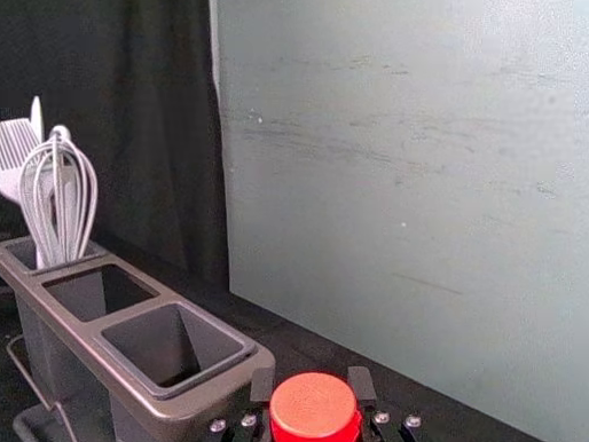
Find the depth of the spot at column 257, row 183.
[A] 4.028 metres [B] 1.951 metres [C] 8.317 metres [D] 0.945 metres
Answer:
D
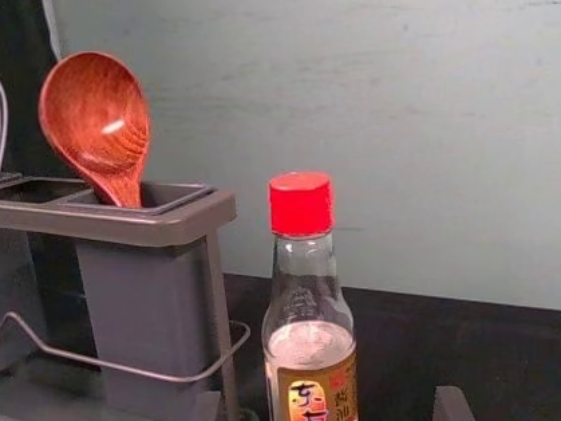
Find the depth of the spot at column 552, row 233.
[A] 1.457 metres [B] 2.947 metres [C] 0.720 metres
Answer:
C
